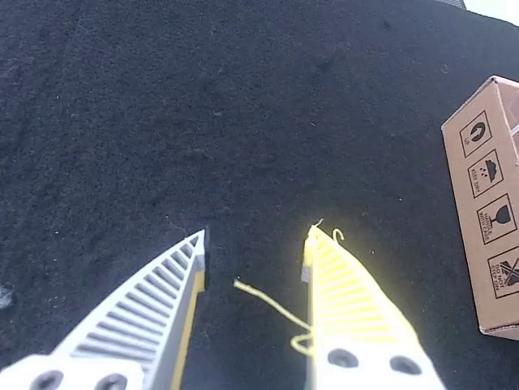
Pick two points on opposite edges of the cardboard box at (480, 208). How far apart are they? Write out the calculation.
Actual size ≈ 15.3 cm
Opposite edges: (480, 86), (480, 330)
Apparent size = 330 − 86 = 244 px
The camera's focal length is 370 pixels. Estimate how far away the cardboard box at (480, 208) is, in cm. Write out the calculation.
Depth = focal length × actual size / apparent size = 370 × 15.3 / 244 = 23.2 cm
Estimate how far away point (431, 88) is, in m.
0.304
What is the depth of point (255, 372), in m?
0.172
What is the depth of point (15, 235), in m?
0.177
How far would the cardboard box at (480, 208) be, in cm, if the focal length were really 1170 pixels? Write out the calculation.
Depth = focal length × actual size / apparent size = 1170 × 15.3 / 244 = 73.4 cm
